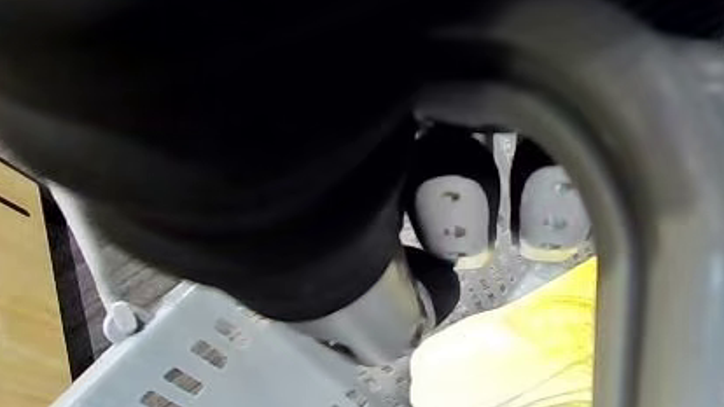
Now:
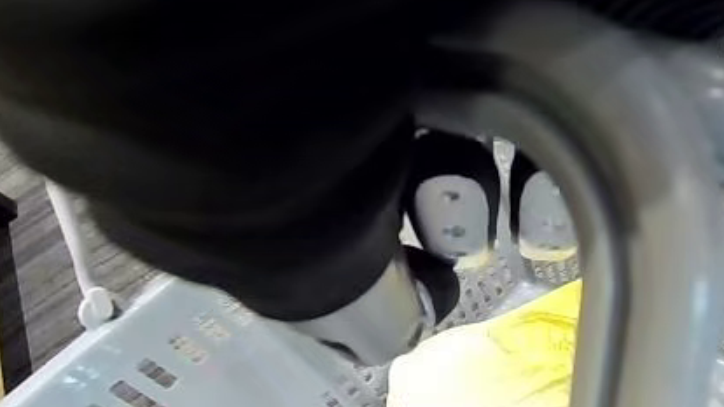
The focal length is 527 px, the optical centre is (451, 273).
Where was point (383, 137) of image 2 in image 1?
on the gripper
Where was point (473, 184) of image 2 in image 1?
on the gripper
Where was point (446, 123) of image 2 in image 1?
on the gripper
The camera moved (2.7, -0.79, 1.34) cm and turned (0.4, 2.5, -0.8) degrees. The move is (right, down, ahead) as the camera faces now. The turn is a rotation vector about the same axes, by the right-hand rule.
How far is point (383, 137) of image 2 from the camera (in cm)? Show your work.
In image 1: it moves with the camera, so can't triangulate
Depth by eye ≈ 6.9 cm
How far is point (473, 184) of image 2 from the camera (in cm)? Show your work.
In image 1: it moves with the camera, so can't triangulate
Depth by eye ≈ 9.7 cm
